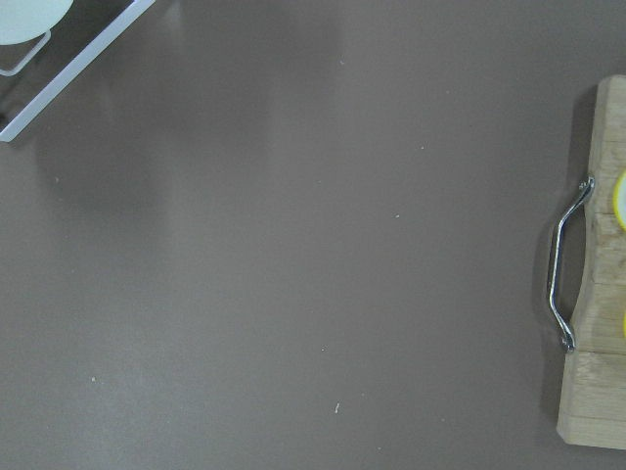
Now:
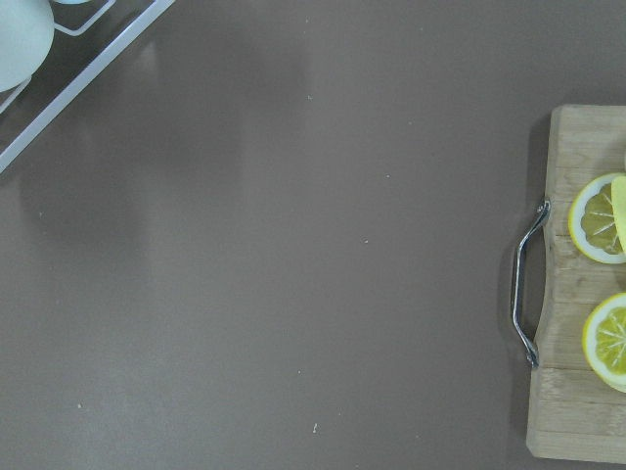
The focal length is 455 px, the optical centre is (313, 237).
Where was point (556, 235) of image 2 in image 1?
[599, 213]
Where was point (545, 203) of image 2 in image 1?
[589, 179]
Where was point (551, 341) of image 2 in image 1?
[589, 323]
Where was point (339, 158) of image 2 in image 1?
[372, 127]
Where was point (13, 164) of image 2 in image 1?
[29, 126]
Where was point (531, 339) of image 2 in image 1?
[568, 321]
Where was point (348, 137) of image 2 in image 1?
[382, 105]
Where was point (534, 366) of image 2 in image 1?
[570, 350]
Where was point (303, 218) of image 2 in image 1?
[332, 190]
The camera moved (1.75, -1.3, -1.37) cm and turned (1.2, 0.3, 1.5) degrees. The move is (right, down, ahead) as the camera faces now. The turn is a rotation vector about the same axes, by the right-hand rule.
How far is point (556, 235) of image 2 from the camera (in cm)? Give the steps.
Same point in image 1: (599, 213)
Lens distortion: small
Corrected for the turn = (599, 213) rotated by (-1.2, -0.3, -1.5) degrees = (595, 215)
Disparity in x = 595 - 556 = 39 px
Pixels from centre = 595 - 313 = 282 px
Depth = (focal length × move right - pixels from centre × move ahead) / disparity = (455 × 1.75 - 282 × (-1.37)) / 39 = (796.25 - (-386.34)) / 39 = 1182.59 / 39 = 30.3 cm
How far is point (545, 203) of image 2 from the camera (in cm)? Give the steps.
Same point in image 1: (589, 179)
Lens distortion: small
Corrected for the turn = (589, 179) rotated by (-1.2, -0.3, -1.5) degrees = (584, 182)
Disparity in x = 584 - 545 = 39 px
Pixels from centre = 584 - 313 = 271 px
Depth = (focal length × move right - pixels from centre × move ahead) / disparity = (455 × 1.75 - 271 × (-1.37)) / 39 = (796.25 - (-371.27)) / 39 = 1167.52 / 39 = 29.9 cm
